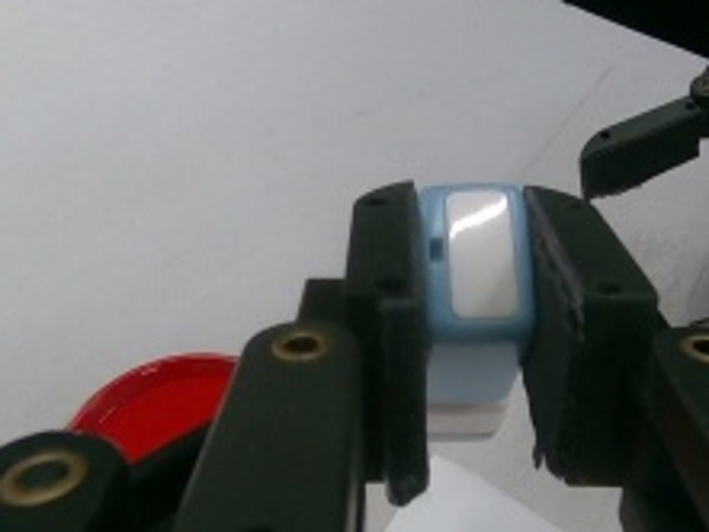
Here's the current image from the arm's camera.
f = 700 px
In camera coordinates, the surface at column 290, row 171 has a depth of 31.3 cm.
From where the picture was taken, the surface at column 94, row 216 is about 28.3 cm away.
Given the surface at column 133, row 520 and the surface at column 59, row 421, the farther one from the lens is the surface at column 59, row 421.
The depth of the surface at column 344, row 411 is 6.8 cm.
The z-distance from the camera to the surface at column 158, row 491 is 7.4 cm.
